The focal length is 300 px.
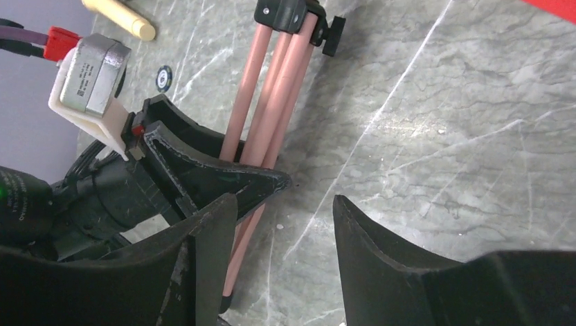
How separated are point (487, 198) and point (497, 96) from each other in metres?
0.068

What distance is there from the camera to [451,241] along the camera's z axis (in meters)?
0.206

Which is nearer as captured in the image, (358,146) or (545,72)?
(545,72)

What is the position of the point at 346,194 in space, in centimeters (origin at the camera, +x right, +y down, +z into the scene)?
(5.1, 2.7, 25.8)

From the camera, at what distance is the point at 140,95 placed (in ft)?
1.610

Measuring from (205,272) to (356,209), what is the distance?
60mm

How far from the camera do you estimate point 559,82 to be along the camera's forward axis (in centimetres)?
17.3

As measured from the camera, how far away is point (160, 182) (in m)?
0.218

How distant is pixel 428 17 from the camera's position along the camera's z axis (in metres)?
0.221

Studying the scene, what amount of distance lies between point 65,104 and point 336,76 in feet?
0.658

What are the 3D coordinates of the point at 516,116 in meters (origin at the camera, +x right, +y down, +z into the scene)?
(0.145, -0.030, 0.186)

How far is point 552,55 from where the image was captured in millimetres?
175

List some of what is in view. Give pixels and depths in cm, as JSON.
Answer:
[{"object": "grey module", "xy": [89, 63], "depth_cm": 17.4}]

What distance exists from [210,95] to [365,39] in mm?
207

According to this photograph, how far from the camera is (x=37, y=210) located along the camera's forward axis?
0.629 ft

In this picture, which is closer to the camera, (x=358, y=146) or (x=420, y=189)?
(x=420, y=189)

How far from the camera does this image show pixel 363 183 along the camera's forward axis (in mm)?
249

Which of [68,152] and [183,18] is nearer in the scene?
[183,18]
